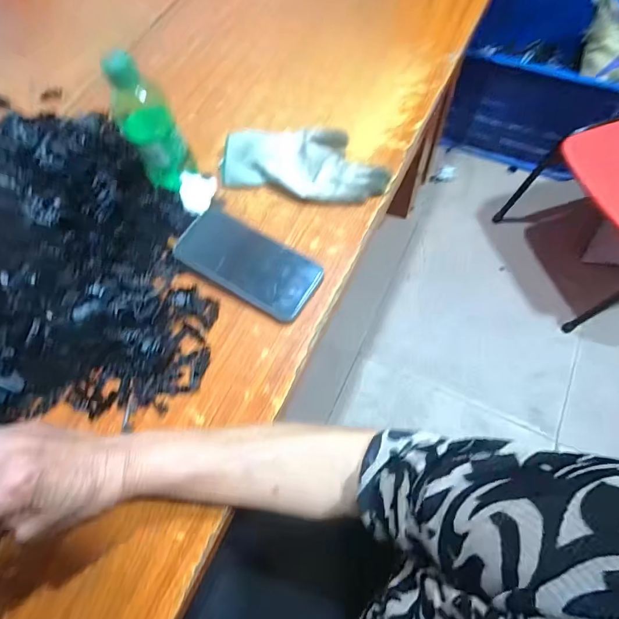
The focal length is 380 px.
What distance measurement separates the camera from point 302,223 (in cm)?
46.8

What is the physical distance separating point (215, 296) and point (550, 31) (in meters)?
1.458

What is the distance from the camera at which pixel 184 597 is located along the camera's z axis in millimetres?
320

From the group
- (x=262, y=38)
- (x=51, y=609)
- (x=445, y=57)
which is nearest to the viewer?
(x=51, y=609)

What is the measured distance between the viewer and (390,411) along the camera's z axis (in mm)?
937

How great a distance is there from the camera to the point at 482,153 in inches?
49.36

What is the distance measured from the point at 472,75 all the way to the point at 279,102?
863 millimetres

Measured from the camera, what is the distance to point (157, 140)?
1.421 feet

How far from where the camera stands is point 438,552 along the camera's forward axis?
0.691 ft

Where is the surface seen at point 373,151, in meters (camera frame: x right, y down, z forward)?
(0.086, -0.211, 0.510)

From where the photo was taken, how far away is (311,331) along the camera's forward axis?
1.333 ft

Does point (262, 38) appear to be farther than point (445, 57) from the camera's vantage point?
Yes

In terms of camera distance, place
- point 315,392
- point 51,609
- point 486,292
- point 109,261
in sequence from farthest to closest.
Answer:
point 486,292 > point 315,392 > point 109,261 > point 51,609

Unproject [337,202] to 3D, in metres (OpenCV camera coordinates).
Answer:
(0.034, -0.132, 0.473)

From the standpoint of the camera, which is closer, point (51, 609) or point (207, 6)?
point (51, 609)

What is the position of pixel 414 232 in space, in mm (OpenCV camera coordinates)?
(328, -239, 1193)

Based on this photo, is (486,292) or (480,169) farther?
(480,169)

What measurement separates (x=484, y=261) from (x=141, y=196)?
0.990m

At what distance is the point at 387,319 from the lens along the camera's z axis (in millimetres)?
1067

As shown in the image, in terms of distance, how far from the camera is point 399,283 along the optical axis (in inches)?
43.87

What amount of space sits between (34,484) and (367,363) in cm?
82.0

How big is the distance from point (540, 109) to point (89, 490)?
1.386 metres

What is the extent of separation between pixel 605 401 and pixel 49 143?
150.7cm
